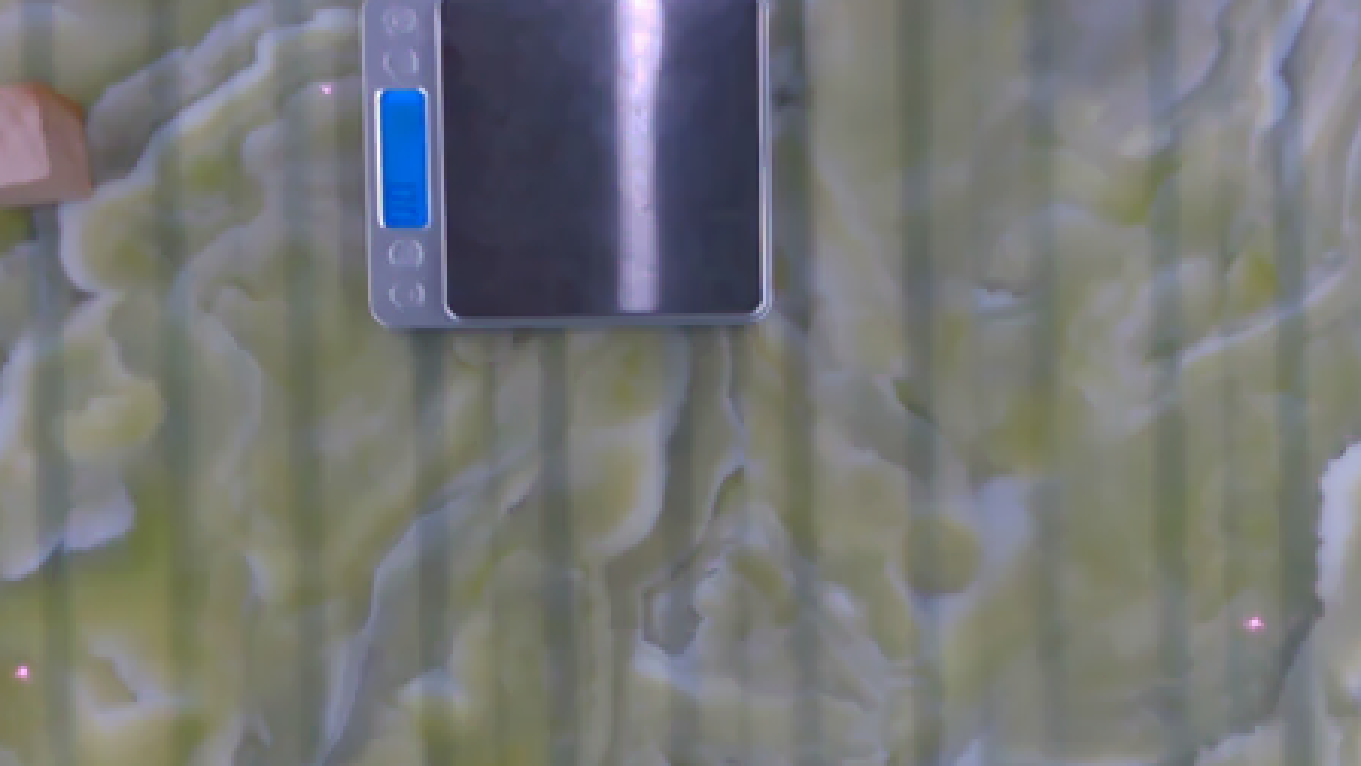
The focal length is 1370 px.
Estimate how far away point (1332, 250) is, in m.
0.449
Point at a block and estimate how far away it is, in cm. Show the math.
Location: (13, 126)
Edge pixels: (6, 86), (23, 206)
Apparent span = √((23 − 6)² + (206 − 86)²) = 121 px
Physical span ≈ 3.5 cm
Depth = focal length × physical span ÷ apparent span = 1370 × 3.5 ÷ 121 = 39.6 cm
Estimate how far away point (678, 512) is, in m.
0.448
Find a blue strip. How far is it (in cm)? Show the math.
Location: (405, 101)
Edge pixels: (401, 92), (406, 225)
Apparent span = √((406 − 401)² + (225 − 92)²) = 133 px
Physical span ≈ 4.2 cm
Depth = focal length × physical span ÷ apparent span = 1370 × 4.2 ÷ 133 = 43.3 cm
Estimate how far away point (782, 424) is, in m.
0.447
